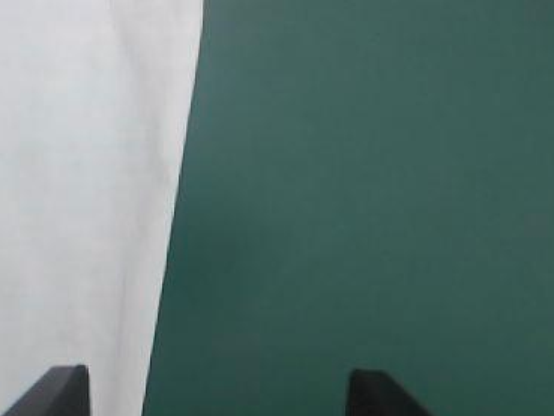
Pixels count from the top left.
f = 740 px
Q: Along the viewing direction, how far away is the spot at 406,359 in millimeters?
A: 283
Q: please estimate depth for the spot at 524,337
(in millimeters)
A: 291
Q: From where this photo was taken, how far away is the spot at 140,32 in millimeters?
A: 255
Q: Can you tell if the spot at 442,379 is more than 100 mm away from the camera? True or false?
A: True
